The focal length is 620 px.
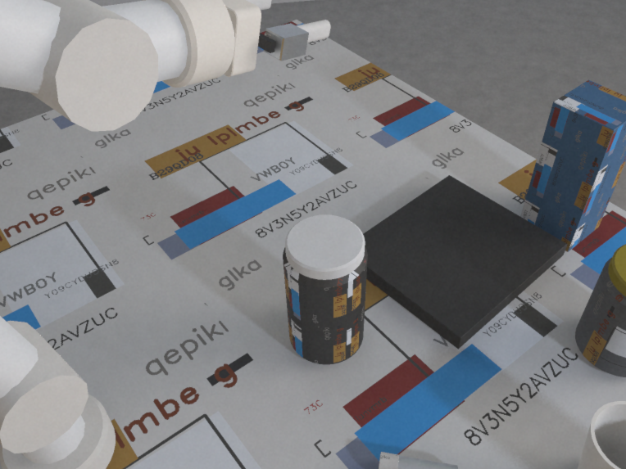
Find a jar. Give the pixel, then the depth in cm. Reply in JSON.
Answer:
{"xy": [325, 288], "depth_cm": 56.9}

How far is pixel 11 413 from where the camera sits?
18.38 inches

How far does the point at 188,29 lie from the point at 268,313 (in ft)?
1.199

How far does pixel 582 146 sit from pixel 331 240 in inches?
12.23

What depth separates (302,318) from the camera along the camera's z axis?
0.612 metres

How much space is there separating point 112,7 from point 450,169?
22.83 inches

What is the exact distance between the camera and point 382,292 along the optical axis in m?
0.731

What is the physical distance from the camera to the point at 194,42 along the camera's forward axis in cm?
43.8

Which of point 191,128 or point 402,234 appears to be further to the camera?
point 191,128

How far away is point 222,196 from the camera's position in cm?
86.1

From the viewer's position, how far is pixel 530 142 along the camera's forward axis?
2.365 metres

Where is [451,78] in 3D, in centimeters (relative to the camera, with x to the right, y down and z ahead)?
(60.3, -67.6, 270.3)

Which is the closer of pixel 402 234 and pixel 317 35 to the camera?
pixel 317 35

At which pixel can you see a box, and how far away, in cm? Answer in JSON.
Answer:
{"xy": [456, 258], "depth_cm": 73.9}

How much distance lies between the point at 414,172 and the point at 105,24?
581 millimetres

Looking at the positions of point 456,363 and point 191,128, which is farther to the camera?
point 191,128

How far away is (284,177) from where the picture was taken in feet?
2.908

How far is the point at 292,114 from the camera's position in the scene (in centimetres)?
99.7

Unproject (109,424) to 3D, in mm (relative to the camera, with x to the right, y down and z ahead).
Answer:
(-192, 179, 590)
